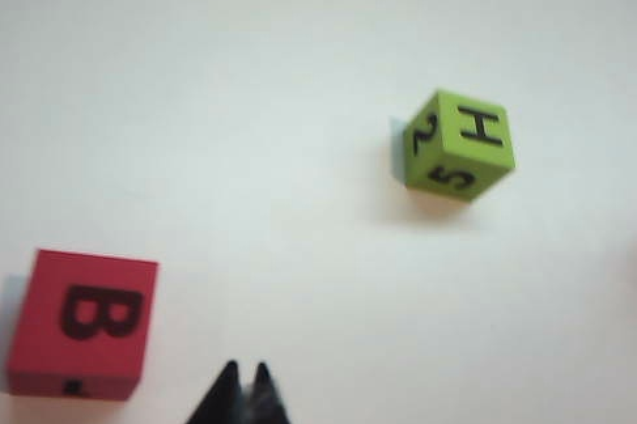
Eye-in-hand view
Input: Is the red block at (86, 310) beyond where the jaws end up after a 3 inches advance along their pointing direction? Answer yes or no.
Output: Yes
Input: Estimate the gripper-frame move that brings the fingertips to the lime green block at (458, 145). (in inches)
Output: Right by 4.0 inches; down by 3.8 inches; forward by 10.1 inches
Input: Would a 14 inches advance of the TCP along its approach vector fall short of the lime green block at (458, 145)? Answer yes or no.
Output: No
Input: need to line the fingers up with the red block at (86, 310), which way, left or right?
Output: Left
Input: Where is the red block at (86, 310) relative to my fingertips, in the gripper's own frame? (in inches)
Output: Left by 3.1 inches; down by 3.8 inches; forward by 4.5 inches
